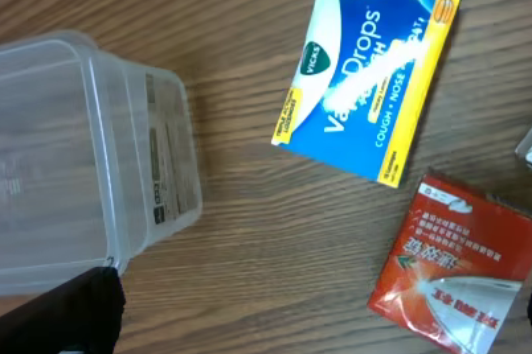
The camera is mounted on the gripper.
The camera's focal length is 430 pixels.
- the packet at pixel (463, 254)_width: 0.07 m
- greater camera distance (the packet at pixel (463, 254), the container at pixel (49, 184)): The container
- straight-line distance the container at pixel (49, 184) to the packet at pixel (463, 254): 0.32 m
